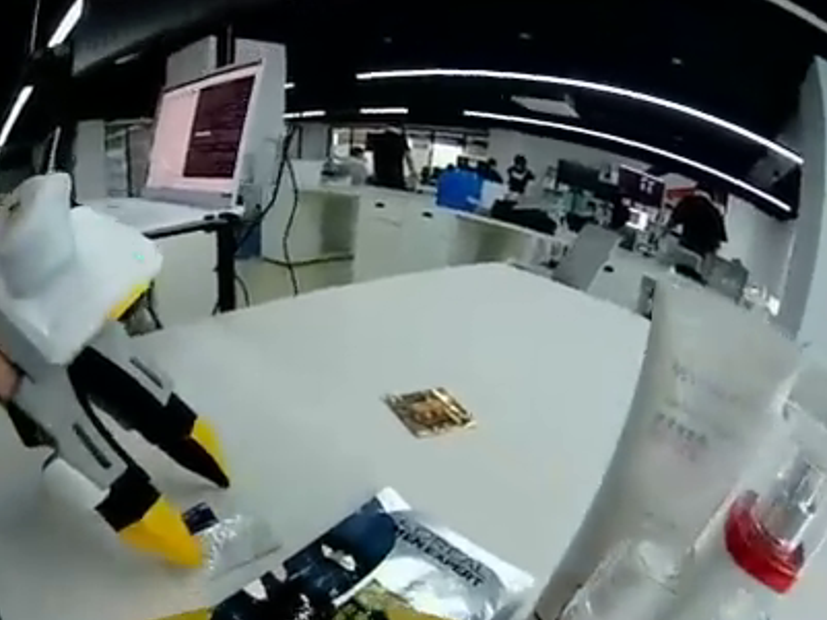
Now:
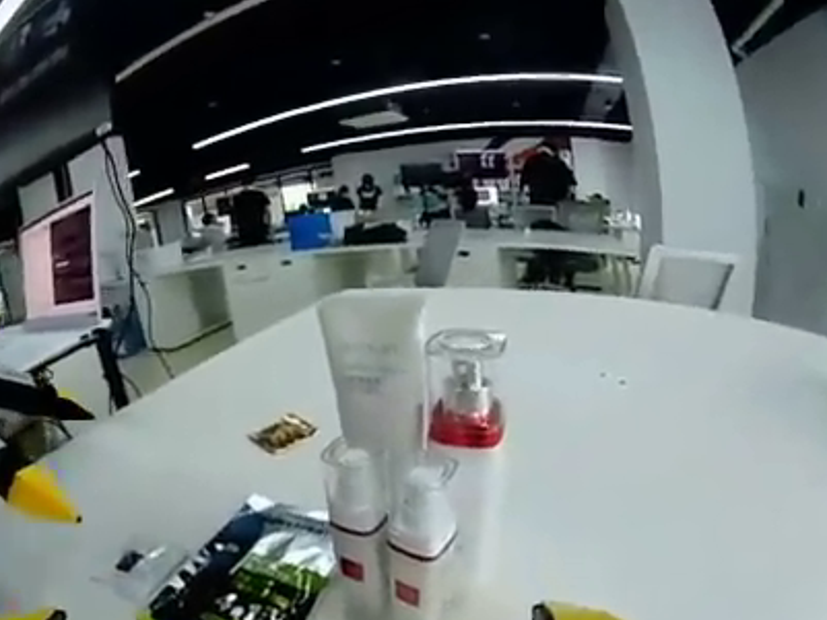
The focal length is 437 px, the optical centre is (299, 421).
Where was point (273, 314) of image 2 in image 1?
[403, 261]
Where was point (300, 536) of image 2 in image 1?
[442, 575]
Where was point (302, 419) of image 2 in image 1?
[454, 399]
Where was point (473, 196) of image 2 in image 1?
[623, 215]
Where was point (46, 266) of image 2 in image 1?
[183, 134]
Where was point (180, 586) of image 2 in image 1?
[260, 596]
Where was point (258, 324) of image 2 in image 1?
[380, 267]
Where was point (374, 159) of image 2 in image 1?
[533, 144]
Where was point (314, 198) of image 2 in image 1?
[463, 162]
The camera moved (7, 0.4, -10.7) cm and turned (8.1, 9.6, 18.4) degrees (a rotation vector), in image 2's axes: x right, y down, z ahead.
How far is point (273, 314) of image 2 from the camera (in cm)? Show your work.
Match in image 1: (403, 261)
Lens distortion: too large to triangulate
Depth ≈ 300.1 cm
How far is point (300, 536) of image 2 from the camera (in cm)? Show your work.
Match in image 1: (442, 575)
Lens distortion: too large to triangulate
Depth ≈ 33.3 cm
